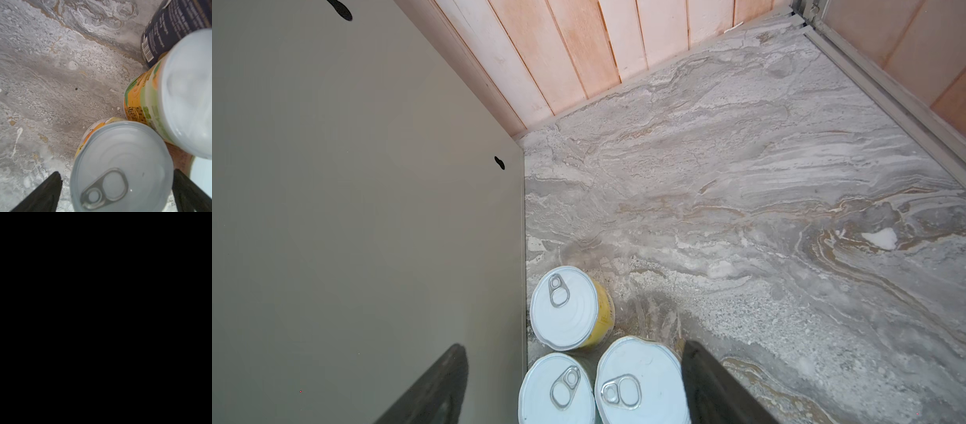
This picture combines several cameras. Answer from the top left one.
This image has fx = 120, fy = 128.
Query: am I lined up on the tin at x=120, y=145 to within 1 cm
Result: no
